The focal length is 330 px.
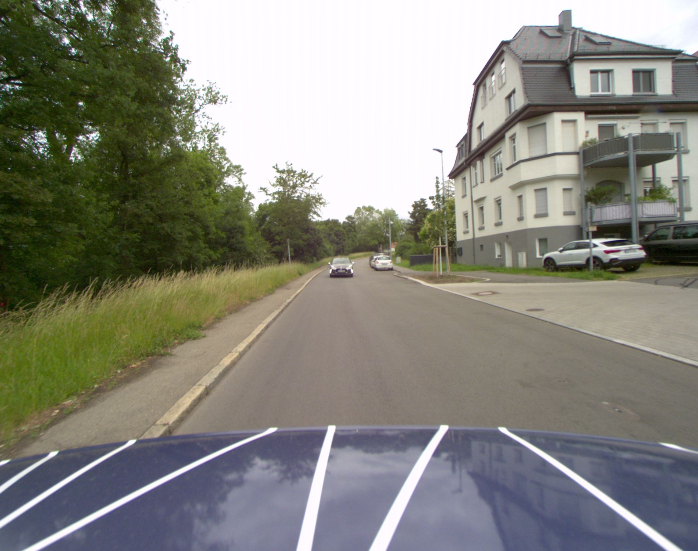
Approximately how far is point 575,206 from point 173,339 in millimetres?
21344

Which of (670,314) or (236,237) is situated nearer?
(670,314)

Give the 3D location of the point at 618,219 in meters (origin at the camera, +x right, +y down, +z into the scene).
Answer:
(13.57, -2.84, 17.50)

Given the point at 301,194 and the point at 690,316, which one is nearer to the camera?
the point at 690,316

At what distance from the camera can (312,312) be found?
1003 centimetres

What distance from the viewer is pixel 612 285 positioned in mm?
12337

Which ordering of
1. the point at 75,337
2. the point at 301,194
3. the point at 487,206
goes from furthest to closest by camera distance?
1. the point at 301,194
2. the point at 487,206
3. the point at 75,337

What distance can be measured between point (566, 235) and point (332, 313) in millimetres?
16013

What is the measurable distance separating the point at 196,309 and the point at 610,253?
634 inches

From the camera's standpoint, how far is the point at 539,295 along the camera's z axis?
11.3m

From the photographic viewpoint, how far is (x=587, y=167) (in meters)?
18.5

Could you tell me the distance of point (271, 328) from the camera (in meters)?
7.82

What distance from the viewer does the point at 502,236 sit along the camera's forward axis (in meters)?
23.6

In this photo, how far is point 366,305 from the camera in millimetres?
11159

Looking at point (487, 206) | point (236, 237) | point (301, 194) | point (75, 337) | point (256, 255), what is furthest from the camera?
point (301, 194)

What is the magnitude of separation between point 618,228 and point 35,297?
29.7 m

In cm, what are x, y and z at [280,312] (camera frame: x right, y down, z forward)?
(-201, 104, 946)

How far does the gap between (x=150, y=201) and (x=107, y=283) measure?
4959 mm

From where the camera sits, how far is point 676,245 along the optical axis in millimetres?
15639

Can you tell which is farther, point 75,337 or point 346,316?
point 346,316

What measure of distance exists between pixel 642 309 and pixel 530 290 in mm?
4103

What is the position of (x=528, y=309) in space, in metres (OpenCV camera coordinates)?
(4.80, 0.90, 9.30)

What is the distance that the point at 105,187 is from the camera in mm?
17917
